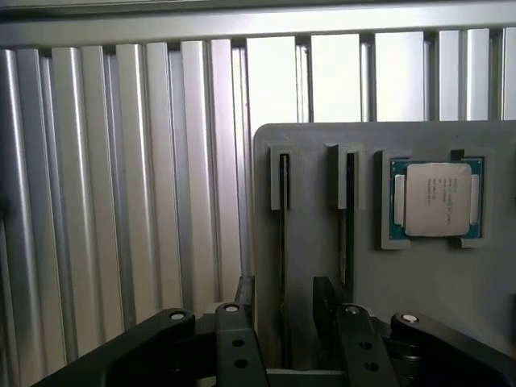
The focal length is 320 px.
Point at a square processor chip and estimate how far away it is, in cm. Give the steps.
Pixel: (436, 195)
Endpoints: (391, 199), (479, 198)
Span in pixels = sqrt((479 - 391)^2 + (199 - 198)^2) = 88 px
Real span ≈ 5.1 cm
Depth = focal length * real span / span in pixels = 320 * 5.1 / 88 = 18.5 cm
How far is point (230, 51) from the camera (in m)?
0.196
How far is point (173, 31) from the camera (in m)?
0.195
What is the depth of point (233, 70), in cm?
19.8
